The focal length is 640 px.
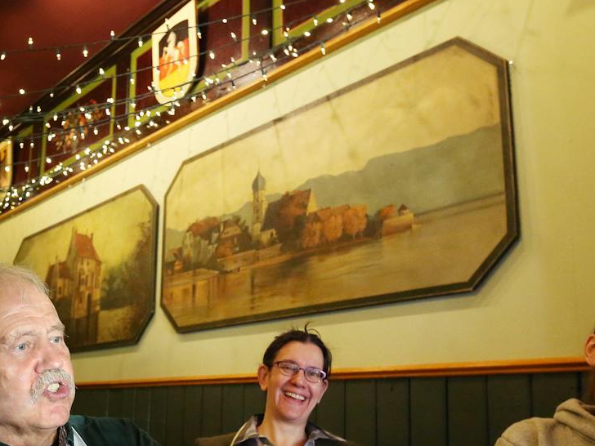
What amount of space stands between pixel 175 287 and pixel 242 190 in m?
0.87

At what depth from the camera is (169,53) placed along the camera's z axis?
491 cm

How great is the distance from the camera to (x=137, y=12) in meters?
5.25

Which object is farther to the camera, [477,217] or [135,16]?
[135,16]

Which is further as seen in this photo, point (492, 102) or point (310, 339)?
point (492, 102)

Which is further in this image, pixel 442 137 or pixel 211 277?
pixel 211 277

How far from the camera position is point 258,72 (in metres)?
4.19

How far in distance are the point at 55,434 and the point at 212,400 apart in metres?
2.67

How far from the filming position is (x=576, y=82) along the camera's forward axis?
2.84 metres

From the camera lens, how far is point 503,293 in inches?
111

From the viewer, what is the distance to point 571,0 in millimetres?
2944

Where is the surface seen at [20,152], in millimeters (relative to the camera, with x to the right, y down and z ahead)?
(-2994, -773, 6708)

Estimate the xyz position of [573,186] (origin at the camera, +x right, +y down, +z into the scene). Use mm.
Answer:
(1058, -126, 2743)

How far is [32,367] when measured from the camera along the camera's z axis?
3.92 feet

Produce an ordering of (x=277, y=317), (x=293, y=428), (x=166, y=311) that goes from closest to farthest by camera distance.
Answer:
1. (x=293, y=428)
2. (x=277, y=317)
3. (x=166, y=311)

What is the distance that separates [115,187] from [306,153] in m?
2.14

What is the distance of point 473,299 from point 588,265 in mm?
461

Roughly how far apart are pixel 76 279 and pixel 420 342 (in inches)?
135

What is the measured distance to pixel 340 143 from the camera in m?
3.55

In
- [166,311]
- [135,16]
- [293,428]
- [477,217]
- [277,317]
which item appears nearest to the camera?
[293,428]

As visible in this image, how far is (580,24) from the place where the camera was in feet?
9.47

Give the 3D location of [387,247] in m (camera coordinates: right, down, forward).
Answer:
(0.42, 0.13, 3.20)

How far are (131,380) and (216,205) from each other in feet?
4.91
